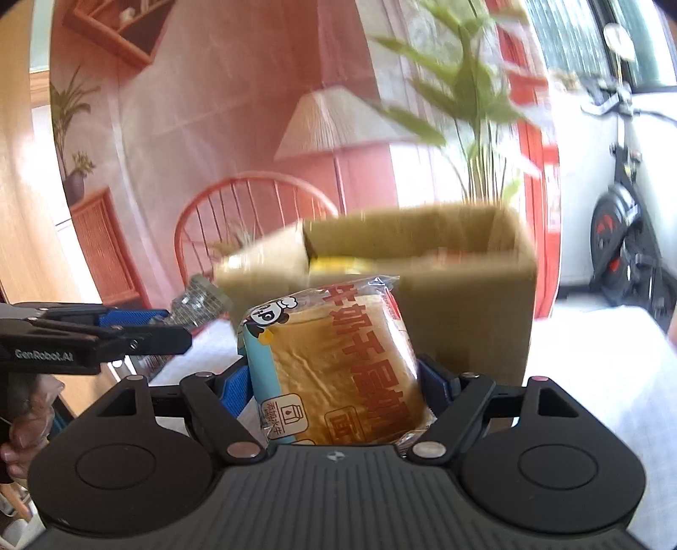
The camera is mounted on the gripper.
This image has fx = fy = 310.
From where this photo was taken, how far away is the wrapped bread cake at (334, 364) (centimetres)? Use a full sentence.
The estimated depth of the wrapped bread cake at (334, 364) from the camera is 11.9 centimetres.
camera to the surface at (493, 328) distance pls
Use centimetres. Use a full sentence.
Relative to the camera, the surface at (493, 328) sits at a depth of 20.7 centimetres.
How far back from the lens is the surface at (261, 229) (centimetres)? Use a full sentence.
Relative to the camera, the surface at (261, 229) sits at a depth of 64.2 centimetres.
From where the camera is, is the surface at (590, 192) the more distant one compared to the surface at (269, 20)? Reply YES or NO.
YES.
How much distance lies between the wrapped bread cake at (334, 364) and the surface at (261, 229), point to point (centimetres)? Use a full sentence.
The distance separating the wrapped bread cake at (334, 364) and the surface at (261, 229) is roughly 56.2 centimetres.
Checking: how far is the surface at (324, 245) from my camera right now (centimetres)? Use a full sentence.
Measured from the camera, the surface at (324, 245) is 46.2 centimetres away.
